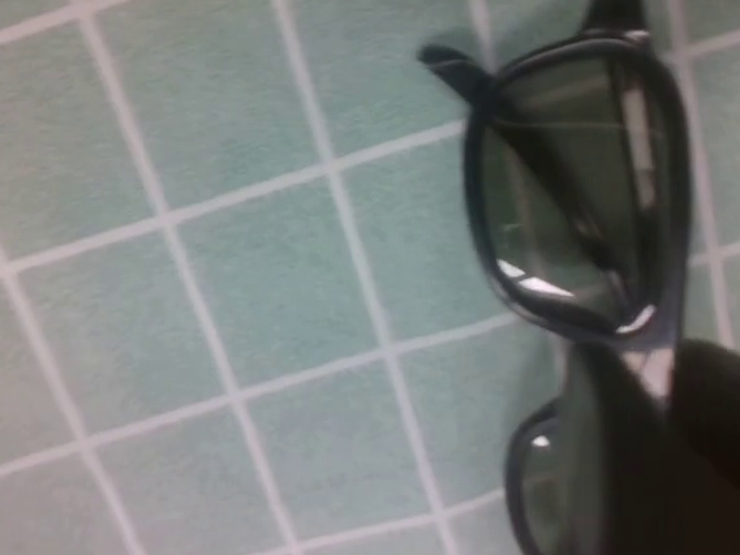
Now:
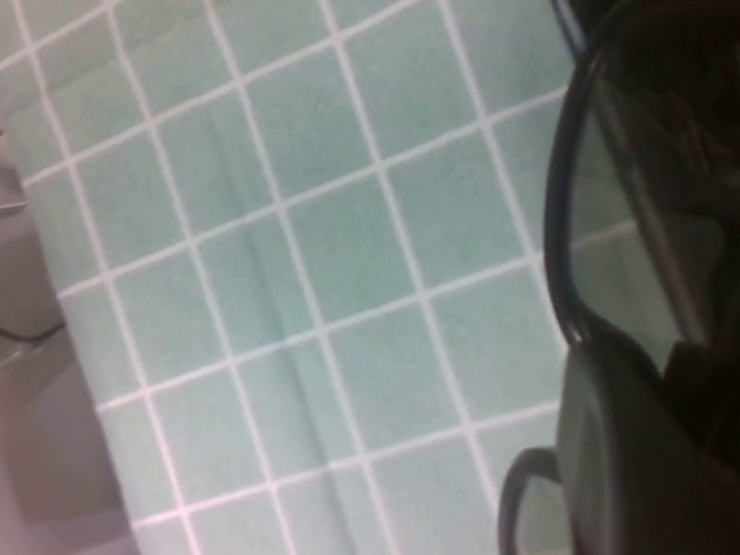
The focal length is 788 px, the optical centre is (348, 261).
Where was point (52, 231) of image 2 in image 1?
out of view
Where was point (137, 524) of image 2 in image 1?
out of view
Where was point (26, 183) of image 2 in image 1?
out of view
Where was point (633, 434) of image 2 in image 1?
on the gripper
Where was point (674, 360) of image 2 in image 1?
on the gripper
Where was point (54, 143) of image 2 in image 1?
out of view
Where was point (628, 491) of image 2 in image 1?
on the gripper
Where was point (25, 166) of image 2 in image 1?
out of view
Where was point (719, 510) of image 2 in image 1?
on the gripper
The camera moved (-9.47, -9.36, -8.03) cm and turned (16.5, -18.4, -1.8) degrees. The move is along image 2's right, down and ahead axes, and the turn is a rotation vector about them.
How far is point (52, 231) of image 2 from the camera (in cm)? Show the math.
Same point in image 1: out of view, so can't triangulate
Depth ~ 32.8 cm
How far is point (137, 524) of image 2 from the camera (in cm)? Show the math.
Same point in image 1: out of view, so can't triangulate
Depth ~ 32.2 cm
